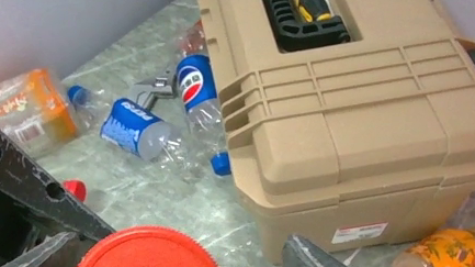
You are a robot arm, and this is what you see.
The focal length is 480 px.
Distance from the end of the fingers to the orange juice bottle near [448, 258], please. Report lengths in mm. A rough figure will do. Number only.
413
How far does the TCP still need to travel forward to reach the level of the screwdriver? Report lengths in mm. A rough figure will do. Number only.
347
The gripper needs to line up with the screwdriver; what side-to-side move does that take? Report lengths in mm. A rough figure will do.
113 right
